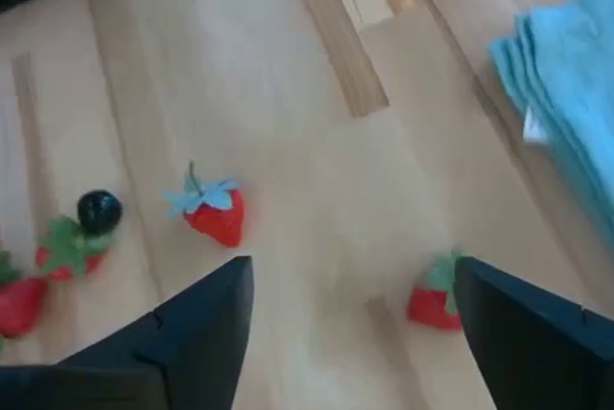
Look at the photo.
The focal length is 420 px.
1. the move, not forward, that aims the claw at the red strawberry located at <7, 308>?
Left 193 mm / down 82 mm
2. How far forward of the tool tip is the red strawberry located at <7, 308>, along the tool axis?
105 mm
